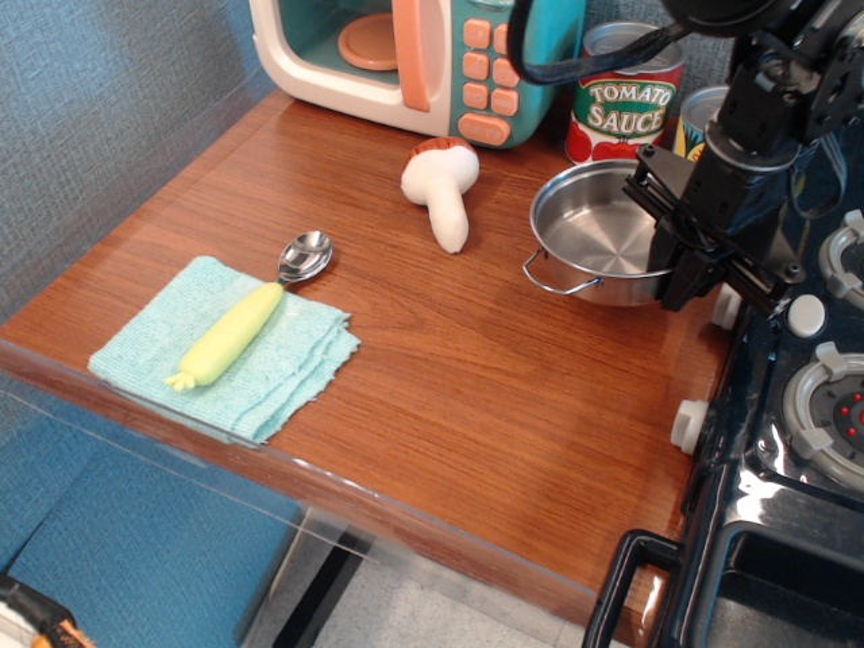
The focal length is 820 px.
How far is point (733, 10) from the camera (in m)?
0.242
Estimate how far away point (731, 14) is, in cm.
24.3
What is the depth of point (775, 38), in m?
0.275
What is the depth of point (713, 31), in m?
0.251
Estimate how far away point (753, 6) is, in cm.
24.1
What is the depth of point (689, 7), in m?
0.249
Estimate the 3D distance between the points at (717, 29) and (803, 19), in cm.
4.5
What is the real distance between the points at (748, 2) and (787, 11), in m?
0.050
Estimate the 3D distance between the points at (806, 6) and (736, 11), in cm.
4.7
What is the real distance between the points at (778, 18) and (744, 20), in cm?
4.0
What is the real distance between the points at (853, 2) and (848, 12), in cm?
0.4
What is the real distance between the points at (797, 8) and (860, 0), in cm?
2.9
